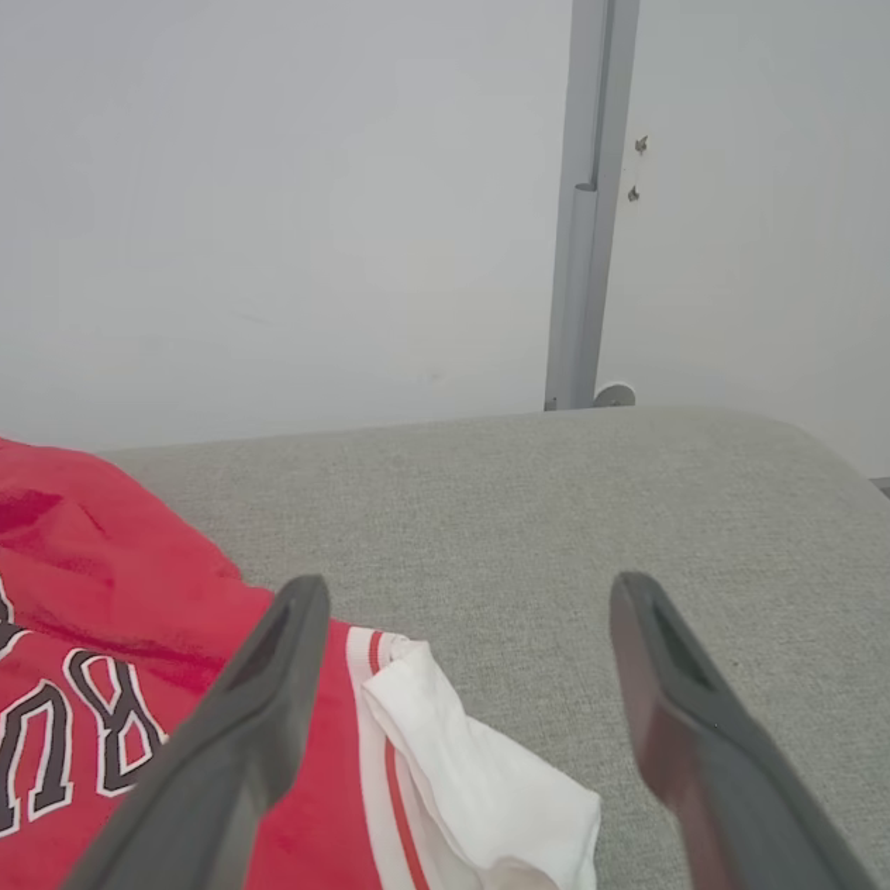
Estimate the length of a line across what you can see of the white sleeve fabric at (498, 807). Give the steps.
Real size: about 4.4 cm
Endpoints: (442, 837), (562, 774)
Size in the image = sqrt((562 - 442)^2 + (837 - 774)^2) = 136 px
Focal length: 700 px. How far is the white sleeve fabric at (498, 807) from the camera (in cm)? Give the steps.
Depth = focal length * real size / size in the image = 700 * 4.4 / 136 = 22.6 cm
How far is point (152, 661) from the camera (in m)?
0.263
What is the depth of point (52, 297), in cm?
50.9
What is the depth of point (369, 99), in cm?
47.1
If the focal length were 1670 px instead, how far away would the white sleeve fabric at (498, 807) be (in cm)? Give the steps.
Depth = focal length * real size / size in the image = 1670 * 4.4 / 136 = 54.0 cm
